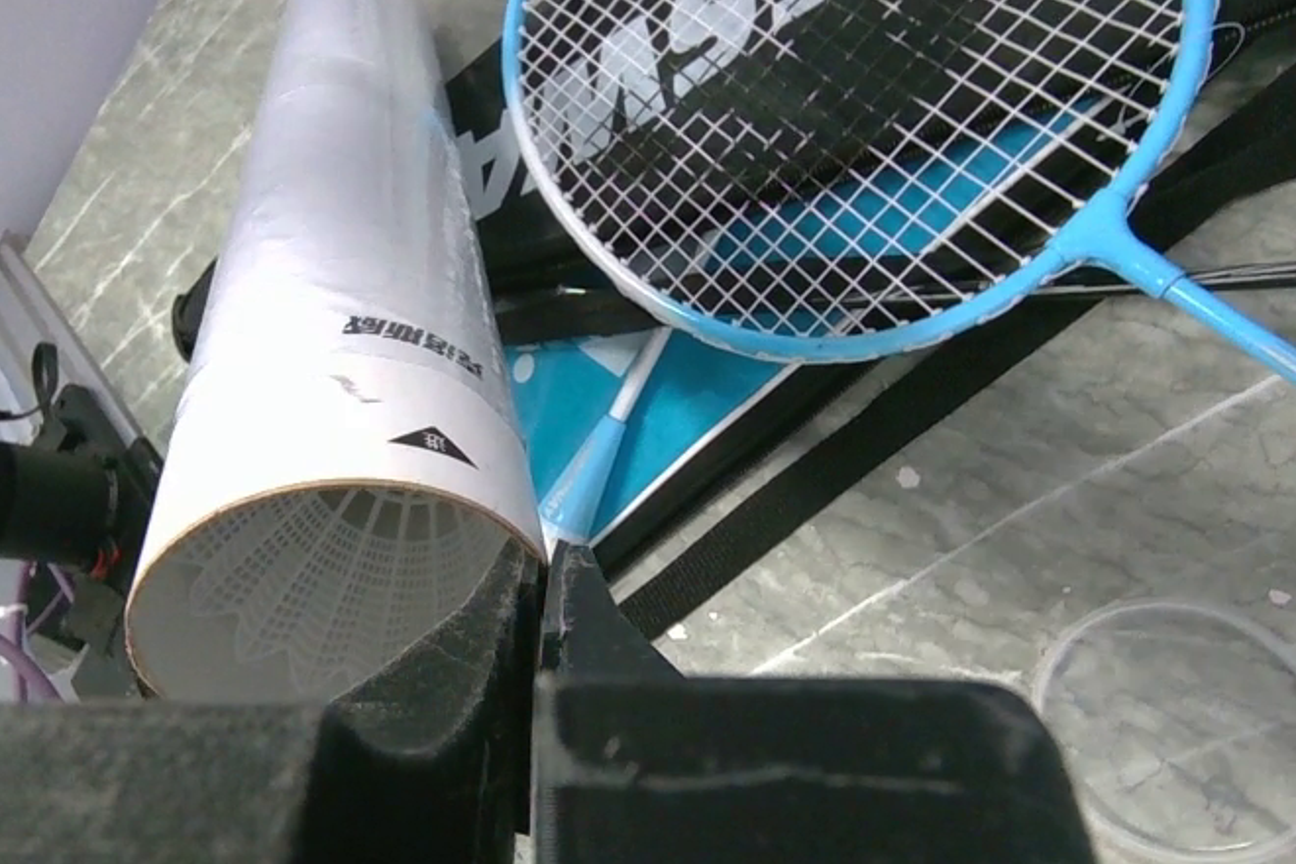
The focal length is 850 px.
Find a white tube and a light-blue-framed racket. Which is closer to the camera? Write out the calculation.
White tube: pixel (332, 537), depth ≈ 16.1 cm
Light-blue-framed racket: pixel (698, 140), depth ≈ 29.1 cm
Comparison: 16.1 < 29.1
Closer to the camera: white tube
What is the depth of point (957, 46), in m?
0.258
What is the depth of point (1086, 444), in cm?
24.8
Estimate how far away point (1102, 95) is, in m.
0.246
